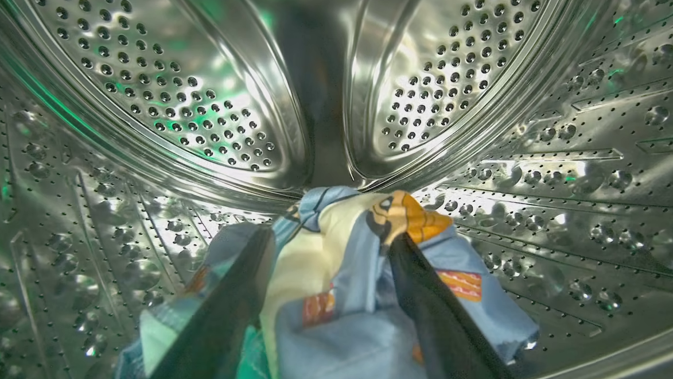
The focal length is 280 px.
Measured from the camera, the spot at pixel x=403, y=22 is 260 mm away.
The distance from the spot at pixel x=577, y=181 to the spot at pixel x=251, y=97 is 315 mm.
Along the camera's viewing axis, the spot at pixel x=577, y=181 is 225 mm out.
